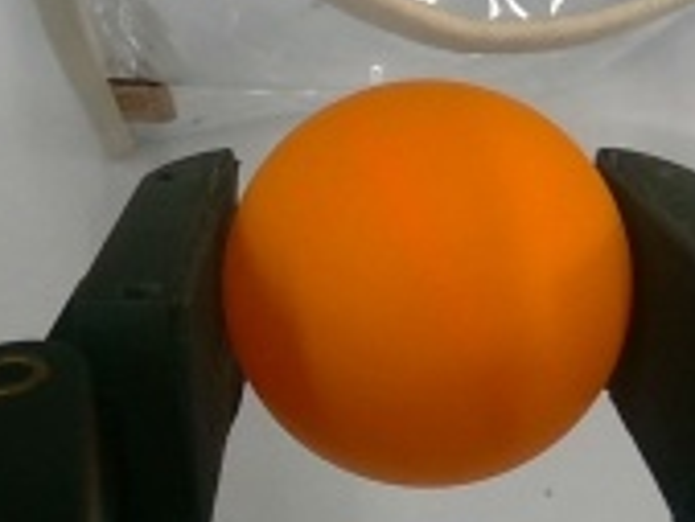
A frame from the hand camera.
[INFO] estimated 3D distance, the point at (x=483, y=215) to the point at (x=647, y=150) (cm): 25.2
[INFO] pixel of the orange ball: (x=421, y=281)
